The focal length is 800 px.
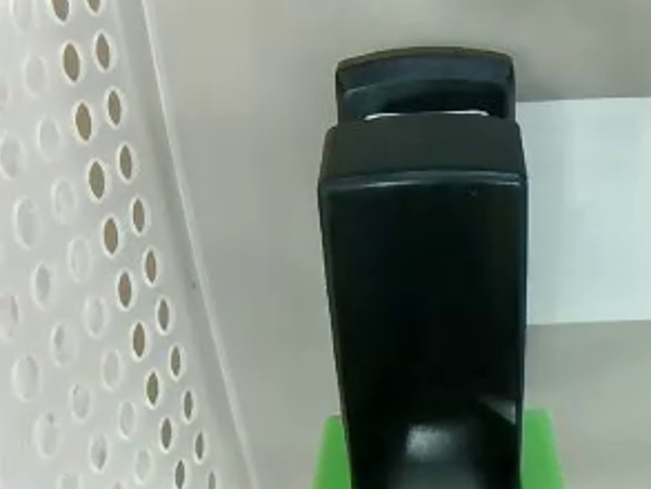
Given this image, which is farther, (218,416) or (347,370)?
(218,416)

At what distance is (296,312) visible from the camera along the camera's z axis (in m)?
0.188

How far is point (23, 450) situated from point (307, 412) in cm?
8.1

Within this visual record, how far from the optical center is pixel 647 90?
15.1 cm

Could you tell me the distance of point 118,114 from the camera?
0.167 metres

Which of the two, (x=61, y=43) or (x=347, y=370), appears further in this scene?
(x=61, y=43)

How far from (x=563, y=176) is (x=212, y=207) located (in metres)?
0.078

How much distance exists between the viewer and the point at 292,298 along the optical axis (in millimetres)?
187

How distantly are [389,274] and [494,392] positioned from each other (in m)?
0.023

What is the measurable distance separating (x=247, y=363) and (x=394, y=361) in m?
0.094

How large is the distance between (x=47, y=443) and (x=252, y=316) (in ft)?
0.212

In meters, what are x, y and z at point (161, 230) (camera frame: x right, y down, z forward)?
(-0.037, -0.003, 0.181)

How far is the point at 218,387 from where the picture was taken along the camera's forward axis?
7.89 inches

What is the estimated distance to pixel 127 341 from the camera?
16.7 centimetres

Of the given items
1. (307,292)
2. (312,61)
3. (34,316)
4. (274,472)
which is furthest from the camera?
(274,472)

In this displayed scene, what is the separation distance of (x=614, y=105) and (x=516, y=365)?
0.072 metres

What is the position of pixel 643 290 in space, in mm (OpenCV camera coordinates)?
(69, 10, 166)

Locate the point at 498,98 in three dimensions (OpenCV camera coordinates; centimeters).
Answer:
(2.8, -2.4, 13.0)

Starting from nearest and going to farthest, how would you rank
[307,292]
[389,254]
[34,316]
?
[389,254] → [34,316] → [307,292]

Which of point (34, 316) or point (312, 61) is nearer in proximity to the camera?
point (34, 316)

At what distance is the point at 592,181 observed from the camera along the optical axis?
160 mm

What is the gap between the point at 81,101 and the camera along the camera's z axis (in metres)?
0.154

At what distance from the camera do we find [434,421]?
112 mm
